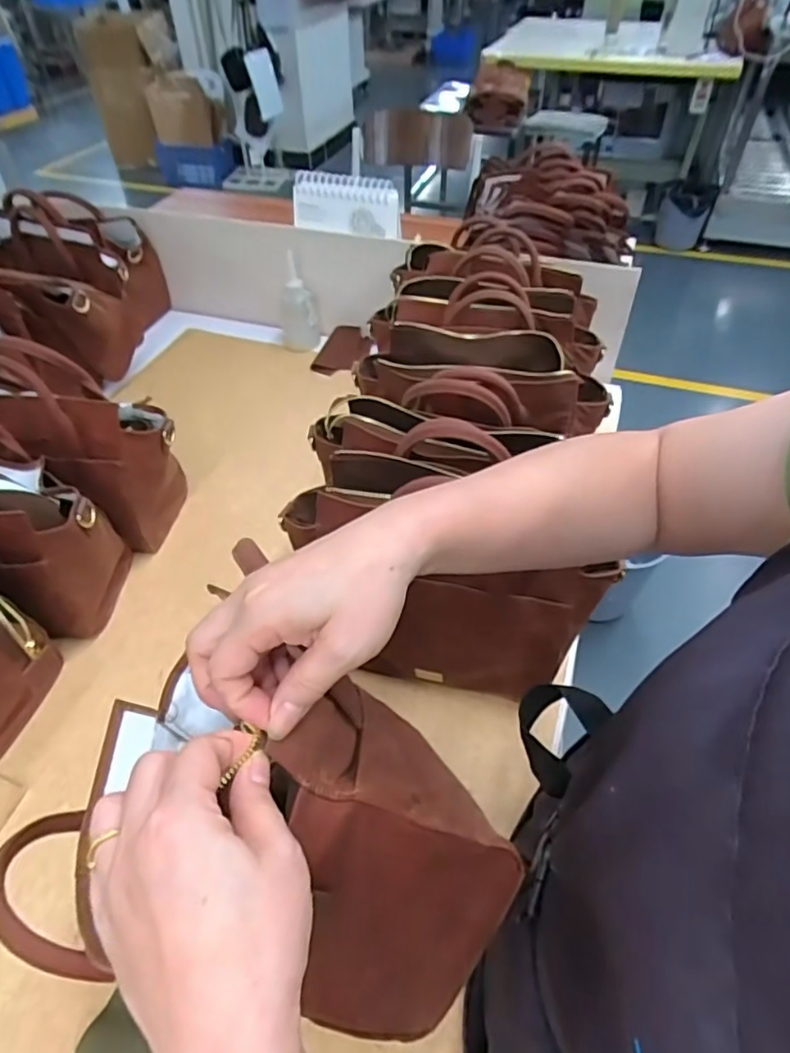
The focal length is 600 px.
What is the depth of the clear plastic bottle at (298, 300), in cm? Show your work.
Edges: (291, 250), (302, 351)
Actual size ≈ 17.7 cm
Size in the image = sqrt((302 - 291)^2 + (351 - 250)^2) = 102 px
Distance = focal length * actual size / size in the image = 600 * 17.7 / 102 = 104.1 cm
